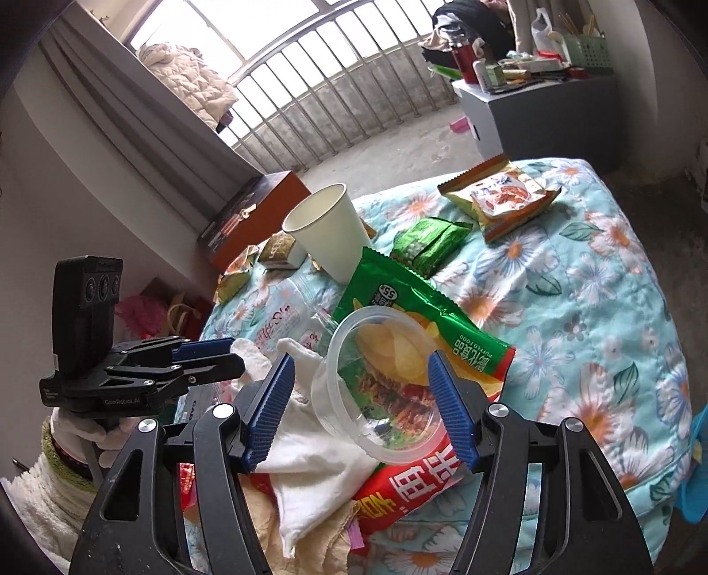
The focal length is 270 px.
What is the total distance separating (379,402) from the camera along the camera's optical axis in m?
0.171

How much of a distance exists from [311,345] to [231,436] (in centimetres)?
13.8

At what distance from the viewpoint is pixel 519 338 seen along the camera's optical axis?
0.163 metres

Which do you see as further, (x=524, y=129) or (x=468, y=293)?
(x=524, y=129)

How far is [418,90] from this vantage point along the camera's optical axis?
1588mm

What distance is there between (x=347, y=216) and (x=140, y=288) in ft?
4.819

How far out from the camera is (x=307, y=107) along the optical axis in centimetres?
173.2

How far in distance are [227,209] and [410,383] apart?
127.3 cm

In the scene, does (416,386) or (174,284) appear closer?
(416,386)

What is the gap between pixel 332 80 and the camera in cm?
155.1

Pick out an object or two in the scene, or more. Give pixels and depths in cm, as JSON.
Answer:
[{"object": "larger bright green crisp bag", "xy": [420, 305], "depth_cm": 18.3}]

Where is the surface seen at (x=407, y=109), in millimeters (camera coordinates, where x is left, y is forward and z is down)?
(-344, 1730, -1391)

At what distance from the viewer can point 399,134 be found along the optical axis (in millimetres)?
1670

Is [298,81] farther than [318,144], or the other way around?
[318,144]

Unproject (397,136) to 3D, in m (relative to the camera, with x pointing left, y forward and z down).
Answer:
(-0.240, 1.660, -1.068)

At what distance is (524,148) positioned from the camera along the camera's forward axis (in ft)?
2.140

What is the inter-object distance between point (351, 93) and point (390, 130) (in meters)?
0.424

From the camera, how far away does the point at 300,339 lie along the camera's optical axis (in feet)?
0.688
